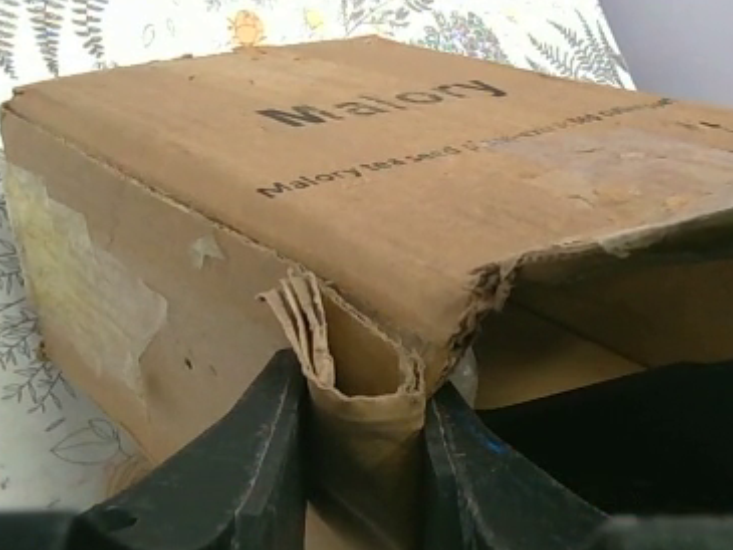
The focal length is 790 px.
the surface at <241, 426> depth from viewpoint (meters) = 0.107
distance camera to the surface at <241, 141> (meters) = 0.186
depth reading for the surface at <531, 117> (meters) = 0.210
Distance (the surface at <241, 141>, the surface at <241, 426>) (meters) = 0.095
camera range to the surface at <248, 183> (meters) = 0.162
nearer of the surface at <97, 460> and the surface at <613, 51> = surface at <97, 460>
